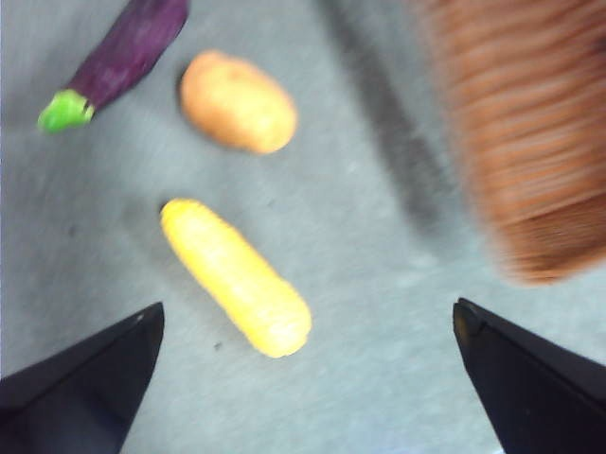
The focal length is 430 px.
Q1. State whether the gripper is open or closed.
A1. The gripper is open.

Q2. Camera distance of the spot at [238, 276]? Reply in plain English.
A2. In this image, the depth of the spot at [238, 276] is roughly 11.3 in.

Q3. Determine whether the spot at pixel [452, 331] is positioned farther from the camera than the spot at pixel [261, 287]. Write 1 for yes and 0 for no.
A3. 1

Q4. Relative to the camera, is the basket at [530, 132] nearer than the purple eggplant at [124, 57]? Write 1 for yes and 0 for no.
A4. 0

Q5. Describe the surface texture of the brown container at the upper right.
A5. Ribbed, with parallel bands

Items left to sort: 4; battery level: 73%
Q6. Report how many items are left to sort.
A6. 4 items

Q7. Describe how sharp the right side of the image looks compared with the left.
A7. Blurrier on the right

